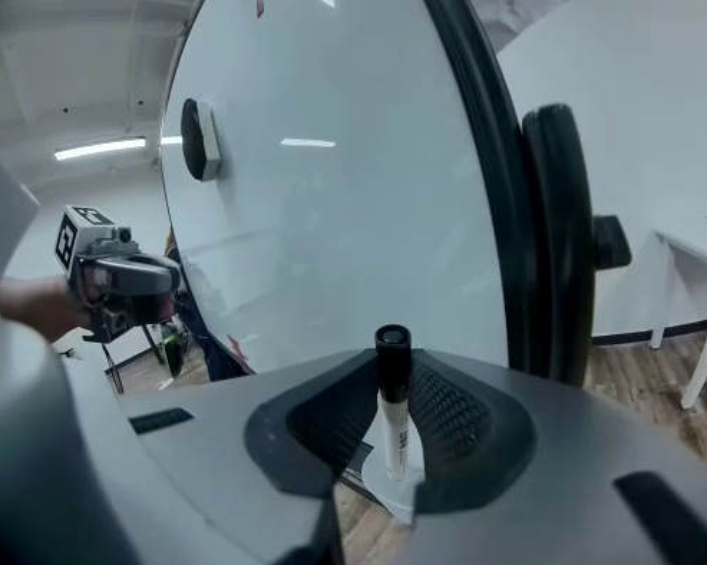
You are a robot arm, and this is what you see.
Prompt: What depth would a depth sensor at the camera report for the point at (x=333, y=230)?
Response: 0.15 metres.

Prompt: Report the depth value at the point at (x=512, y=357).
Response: 0.10 metres.

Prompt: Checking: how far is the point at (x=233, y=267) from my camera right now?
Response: 0.34 metres.

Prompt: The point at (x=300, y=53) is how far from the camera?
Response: 0.11 metres.

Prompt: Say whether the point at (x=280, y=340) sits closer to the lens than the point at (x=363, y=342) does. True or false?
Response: False.

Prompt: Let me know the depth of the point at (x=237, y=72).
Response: 0.17 metres.

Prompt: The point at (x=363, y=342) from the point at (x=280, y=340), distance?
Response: 0.17 metres.

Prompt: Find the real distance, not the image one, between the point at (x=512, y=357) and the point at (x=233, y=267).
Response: 0.37 metres.

